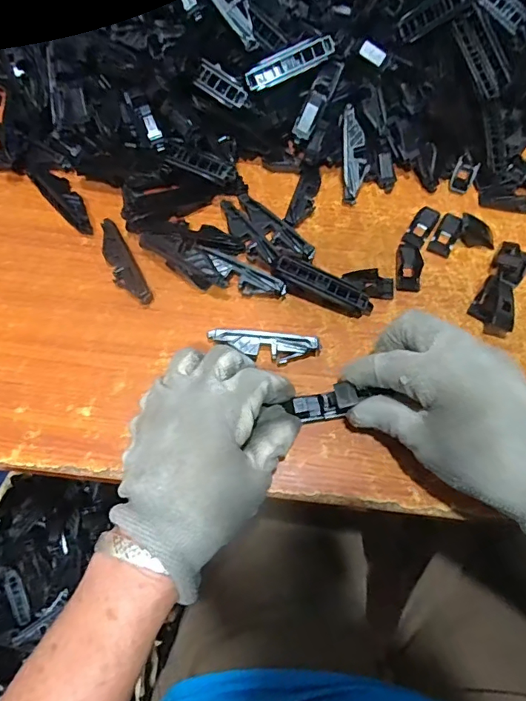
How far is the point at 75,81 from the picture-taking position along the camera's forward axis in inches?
15.13

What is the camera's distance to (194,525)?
26.3 centimetres

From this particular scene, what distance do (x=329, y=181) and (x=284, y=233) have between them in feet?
0.269

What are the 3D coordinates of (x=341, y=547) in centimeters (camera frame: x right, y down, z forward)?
(7.7, 19.2, 46.7)

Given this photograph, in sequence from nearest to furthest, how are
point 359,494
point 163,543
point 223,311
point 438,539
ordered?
point 163,543, point 359,494, point 223,311, point 438,539

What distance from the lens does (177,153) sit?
0.382 m

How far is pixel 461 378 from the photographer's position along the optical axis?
0.261 meters

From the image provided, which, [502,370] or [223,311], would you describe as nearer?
[502,370]

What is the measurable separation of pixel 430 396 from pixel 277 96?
281 mm

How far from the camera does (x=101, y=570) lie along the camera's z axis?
26.4 centimetres

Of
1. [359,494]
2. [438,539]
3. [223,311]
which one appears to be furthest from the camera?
[438,539]

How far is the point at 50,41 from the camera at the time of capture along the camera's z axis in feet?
1.303

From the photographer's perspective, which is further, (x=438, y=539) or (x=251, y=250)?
(x=438, y=539)

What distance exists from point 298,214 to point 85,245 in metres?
0.178

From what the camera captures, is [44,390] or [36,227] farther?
[36,227]

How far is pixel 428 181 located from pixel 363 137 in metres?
0.069

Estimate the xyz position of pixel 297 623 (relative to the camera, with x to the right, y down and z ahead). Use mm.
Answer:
(28, 222, 391)

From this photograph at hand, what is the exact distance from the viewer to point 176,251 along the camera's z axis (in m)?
0.364

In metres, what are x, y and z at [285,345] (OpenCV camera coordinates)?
(0.016, -0.004, 0.350)

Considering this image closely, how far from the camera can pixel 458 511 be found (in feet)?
1.053

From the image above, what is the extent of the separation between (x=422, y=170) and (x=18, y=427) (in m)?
0.382

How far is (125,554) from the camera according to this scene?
0.855 feet

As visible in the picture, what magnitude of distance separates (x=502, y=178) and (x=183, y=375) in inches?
12.81
